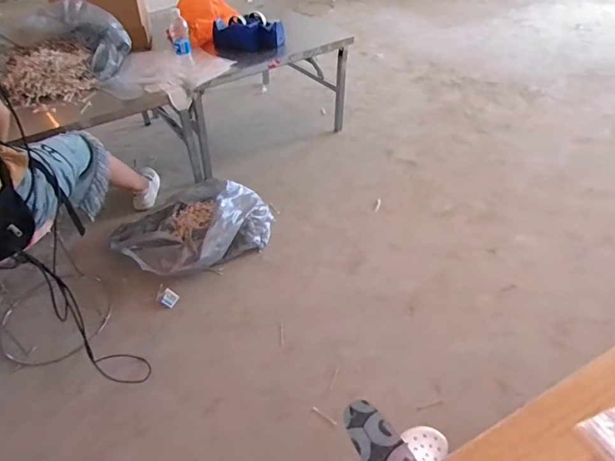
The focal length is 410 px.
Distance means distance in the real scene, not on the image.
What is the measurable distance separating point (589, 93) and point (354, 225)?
5.271ft

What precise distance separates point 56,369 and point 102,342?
0.484 feet

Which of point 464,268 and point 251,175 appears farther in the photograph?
point 251,175

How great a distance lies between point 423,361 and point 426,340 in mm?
73

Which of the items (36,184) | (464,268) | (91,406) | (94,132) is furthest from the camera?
(94,132)

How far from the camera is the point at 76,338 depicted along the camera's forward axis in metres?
1.22

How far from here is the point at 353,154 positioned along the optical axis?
6.233ft

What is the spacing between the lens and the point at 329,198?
1.72 metres

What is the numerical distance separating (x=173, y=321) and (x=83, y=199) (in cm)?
47.8

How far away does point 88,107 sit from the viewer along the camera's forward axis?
1.30 metres

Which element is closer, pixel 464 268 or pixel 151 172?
pixel 464 268

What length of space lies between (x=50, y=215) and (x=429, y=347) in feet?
3.59

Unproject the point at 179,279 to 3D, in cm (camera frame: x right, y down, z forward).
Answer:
(-43.5, 16.7, 135.2)

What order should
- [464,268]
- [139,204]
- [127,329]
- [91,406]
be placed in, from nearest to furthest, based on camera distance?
[91,406], [127,329], [464,268], [139,204]

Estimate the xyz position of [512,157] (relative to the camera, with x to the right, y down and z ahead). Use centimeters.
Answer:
(88.9, -31.9, 187.9)

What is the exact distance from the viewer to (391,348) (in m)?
1.23

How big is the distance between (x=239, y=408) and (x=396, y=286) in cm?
64.4

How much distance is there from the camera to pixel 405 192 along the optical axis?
1764 mm

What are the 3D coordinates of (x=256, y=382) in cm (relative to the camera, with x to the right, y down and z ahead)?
(-14.1, 41.9, 111.5)

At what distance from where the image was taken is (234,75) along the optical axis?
1508 mm

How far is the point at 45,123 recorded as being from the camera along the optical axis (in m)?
1.34

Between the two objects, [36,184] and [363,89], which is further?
[363,89]

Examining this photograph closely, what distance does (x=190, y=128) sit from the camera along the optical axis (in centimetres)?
157.4
